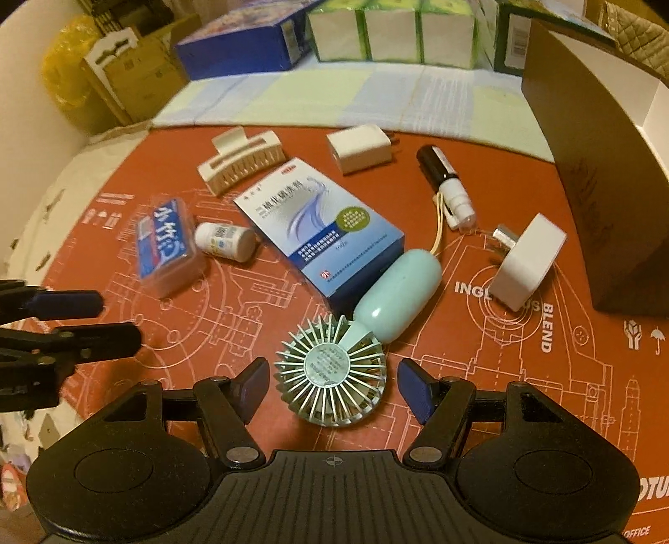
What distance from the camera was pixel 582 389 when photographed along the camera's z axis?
6.16 inches

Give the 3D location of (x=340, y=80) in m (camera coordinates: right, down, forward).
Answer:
(0.010, -0.293, 0.367)

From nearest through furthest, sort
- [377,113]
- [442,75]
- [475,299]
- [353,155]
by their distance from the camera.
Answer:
[475,299] → [353,155] → [377,113] → [442,75]

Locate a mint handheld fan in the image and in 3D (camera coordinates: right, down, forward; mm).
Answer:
(330, 372), at (-2, 39, 145)

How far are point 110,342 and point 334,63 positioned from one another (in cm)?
48.0

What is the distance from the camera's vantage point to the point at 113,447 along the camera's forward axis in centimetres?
5.0

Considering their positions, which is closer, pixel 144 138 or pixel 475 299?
pixel 475 299

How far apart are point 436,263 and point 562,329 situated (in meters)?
0.109

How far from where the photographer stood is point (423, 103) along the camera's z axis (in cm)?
31.4

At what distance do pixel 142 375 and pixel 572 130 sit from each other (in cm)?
43.4

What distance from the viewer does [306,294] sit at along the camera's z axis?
0.737ft

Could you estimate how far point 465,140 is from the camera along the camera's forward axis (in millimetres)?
279

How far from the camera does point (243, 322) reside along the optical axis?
0.222 m

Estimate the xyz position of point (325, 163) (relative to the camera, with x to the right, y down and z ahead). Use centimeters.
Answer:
(-0.8, -12.4, 29.0)

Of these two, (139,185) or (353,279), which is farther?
(139,185)

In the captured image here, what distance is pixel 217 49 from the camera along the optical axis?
39.0cm

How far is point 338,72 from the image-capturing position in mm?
380

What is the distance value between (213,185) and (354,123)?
165 mm
